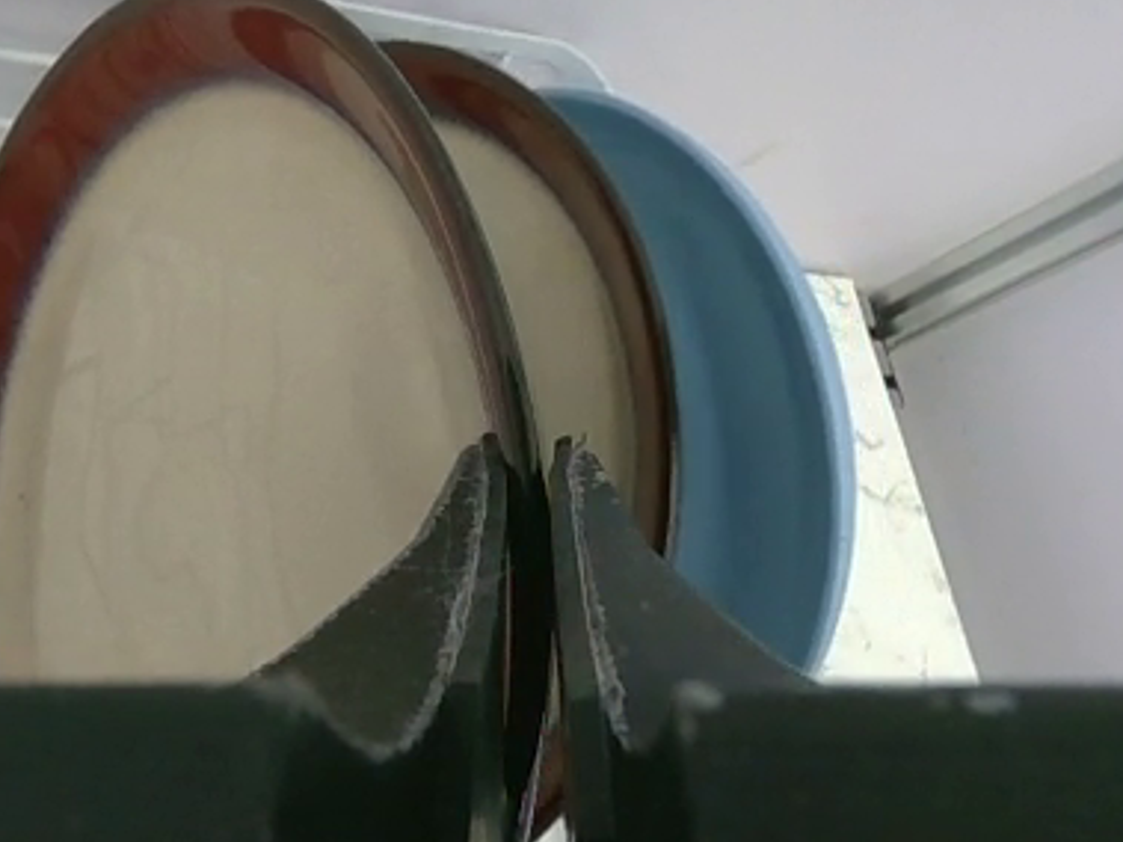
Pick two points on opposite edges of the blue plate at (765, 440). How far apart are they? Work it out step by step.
True size ≈ 12.9 cm
Edges: (660, 118), (812, 664)
Size in the image = √((812 − 660)² + (664 − 118)²) = 567 px
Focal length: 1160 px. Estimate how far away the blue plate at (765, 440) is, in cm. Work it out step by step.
Distance = focal length × true size ÷ size in the image = 1160 × 12.9 ÷ 567 = 26.4 cm
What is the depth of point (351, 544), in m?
0.191
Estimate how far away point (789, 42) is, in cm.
41.5
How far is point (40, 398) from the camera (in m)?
0.254
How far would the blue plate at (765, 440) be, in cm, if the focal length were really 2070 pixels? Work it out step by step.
Distance = focal length × true size ÷ size in the image = 2070 × 12.9 ÷ 567 = 47.1 cm
